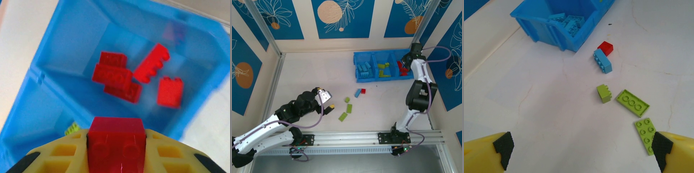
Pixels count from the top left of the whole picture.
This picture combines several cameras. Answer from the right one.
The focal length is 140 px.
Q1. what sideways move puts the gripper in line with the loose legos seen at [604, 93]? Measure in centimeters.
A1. Right 5.2 cm

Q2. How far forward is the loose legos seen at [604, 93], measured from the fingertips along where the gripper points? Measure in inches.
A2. Roughly 8.1 in

